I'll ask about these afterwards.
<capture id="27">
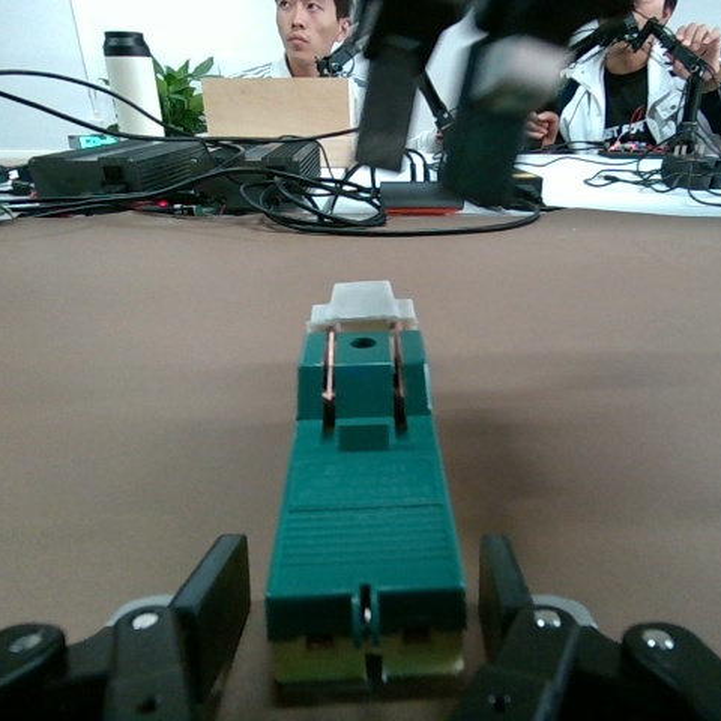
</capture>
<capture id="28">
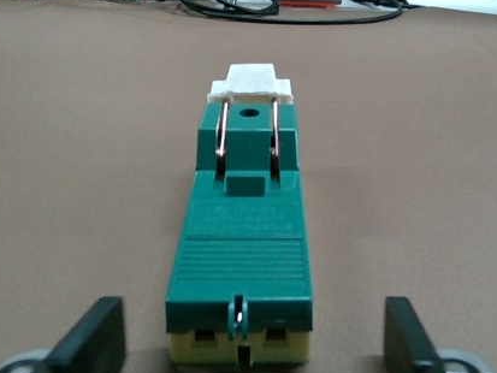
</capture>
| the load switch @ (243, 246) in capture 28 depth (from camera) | 6.1 in |
